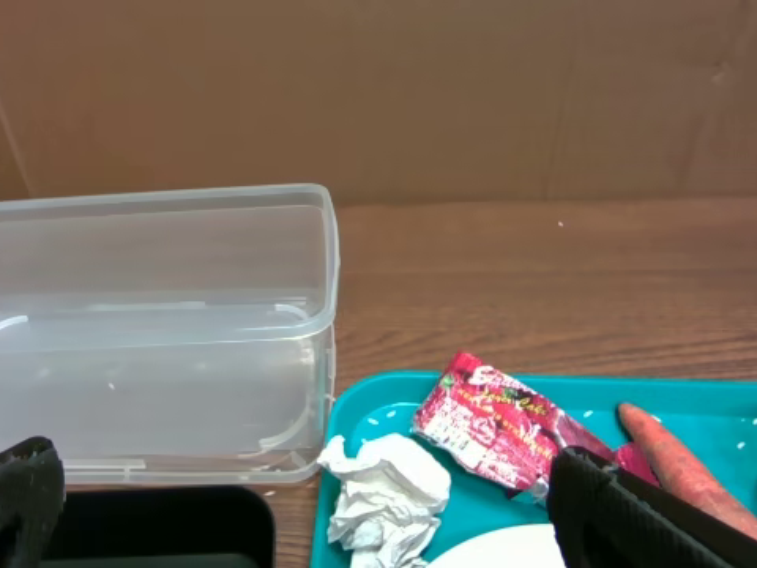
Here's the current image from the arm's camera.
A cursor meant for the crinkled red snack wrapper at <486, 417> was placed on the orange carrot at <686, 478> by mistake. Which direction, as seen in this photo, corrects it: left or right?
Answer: left
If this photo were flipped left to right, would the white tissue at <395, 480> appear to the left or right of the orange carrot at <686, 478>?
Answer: right
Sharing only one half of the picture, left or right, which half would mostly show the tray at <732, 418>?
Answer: right
